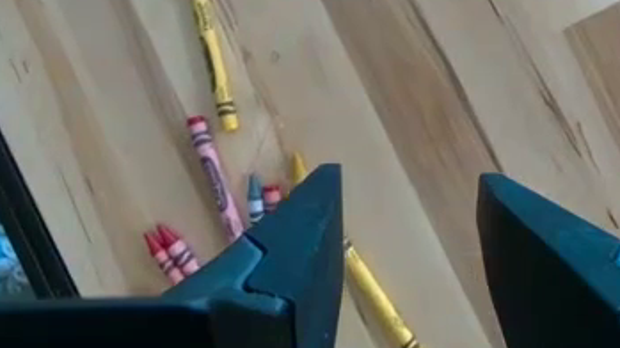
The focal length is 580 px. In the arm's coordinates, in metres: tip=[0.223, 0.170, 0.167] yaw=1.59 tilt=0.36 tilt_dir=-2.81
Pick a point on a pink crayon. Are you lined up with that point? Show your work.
Pink crayon: pixel (196, 123)
Spot straight below the gripper: (433, 126)
Error right in the image ~ -0.119 m
Error up in the image ~ 0.001 m
Image right, in the arm's axes = (cos(yaw), sin(yaw)) = (cos(1.59), sin(1.59)) = (-0.019, 1.000)
Image up, in the arm's axes = (-sin(yaw), cos(yaw)) = (-1.000, -0.019)
Move = error right * image right + error up * image up = -0.119 * (-0.019, 1.000) + 0.001 * (-1.000, -0.019) = (0.001, -0.119) m
New position = tip + move = (0.223, 0.170) + (0.001, -0.119) = (0.224, 0.051) m
Distance to move = sqrt(0.001**2 + (-0.119)**2) = 0.119 m
Lined up (within 0.02 m)? 0.119 >= 0.02, so no
